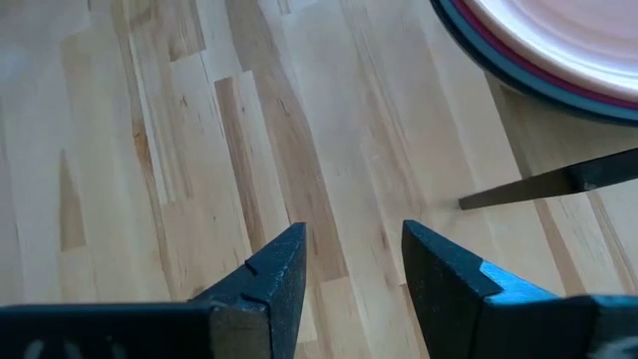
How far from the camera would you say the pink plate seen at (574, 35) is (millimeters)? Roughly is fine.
130
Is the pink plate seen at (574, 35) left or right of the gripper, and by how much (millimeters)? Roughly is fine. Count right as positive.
91
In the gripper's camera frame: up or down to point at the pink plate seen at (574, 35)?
up
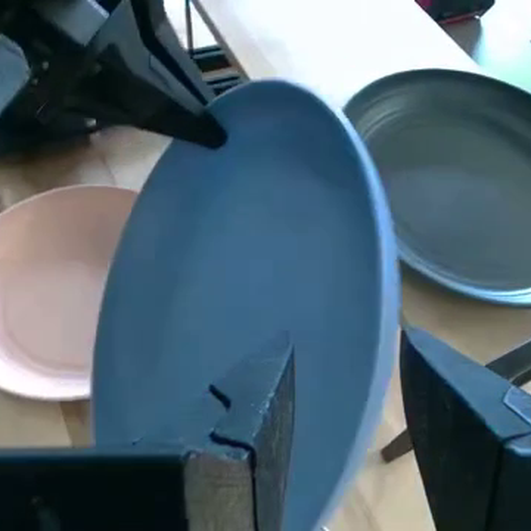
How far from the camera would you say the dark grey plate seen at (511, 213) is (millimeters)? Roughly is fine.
302
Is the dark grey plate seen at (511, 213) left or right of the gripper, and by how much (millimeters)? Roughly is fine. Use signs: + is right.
119
